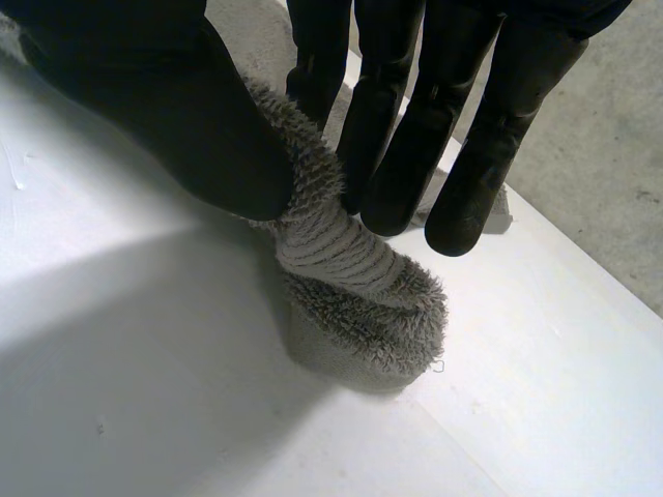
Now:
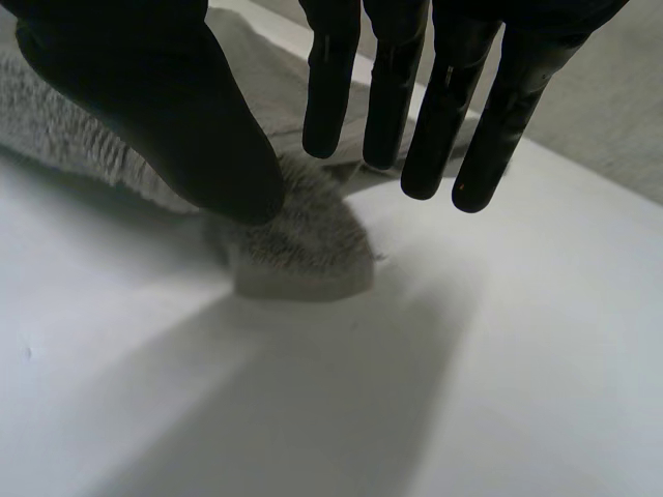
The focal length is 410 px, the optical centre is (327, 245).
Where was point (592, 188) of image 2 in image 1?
[566, 254]
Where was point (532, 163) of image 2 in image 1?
[520, 219]
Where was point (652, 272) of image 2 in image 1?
[616, 353]
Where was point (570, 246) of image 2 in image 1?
[556, 319]
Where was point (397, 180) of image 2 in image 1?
[418, 228]
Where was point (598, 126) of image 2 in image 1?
[578, 195]
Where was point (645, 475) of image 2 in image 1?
out of view
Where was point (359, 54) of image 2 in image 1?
hidden
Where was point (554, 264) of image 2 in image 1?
[547, 339]
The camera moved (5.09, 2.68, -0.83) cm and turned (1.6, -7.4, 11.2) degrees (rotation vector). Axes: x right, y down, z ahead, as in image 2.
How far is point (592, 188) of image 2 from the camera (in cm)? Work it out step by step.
In image 1: (566, 254)
Lens distortion: small
Corrected for the turn = (566, 254) rotated by (-1.6, 7.4, -11.2) degrees = (641, 210)
Parallax in x = 641 - 592 = 49 px
Pixels from centre = 641 - 327 = 314 px
Depth = (focal length * move right - pixels from centre * move ahead) / parallax = (410 * 5.09 - 314 * (-0.83)) / 49 = (2086.9 - (-260.62)) / 49 = 2347.52 / 49 = 47.9 cm
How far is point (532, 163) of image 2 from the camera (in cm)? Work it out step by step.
In image 1: (520, 219)
Lens distortion: small
Corrected for the turn = (520, 219) rotated by (-1.6, 7.4, -11.2) degrees = (580, 184)
Parallax in x = 580 - 532 = 48 px
Pixels from centre = 580 - 327 = 253 px
Depth = (focal length * move right - pixels from centre * move ahead) / parallax = (410 * 5.09 - 253 * (-0.83)) / 48 = (2086.9 - (-209.99)) / 48 = 2296.89 / 48 = 47.9 cm
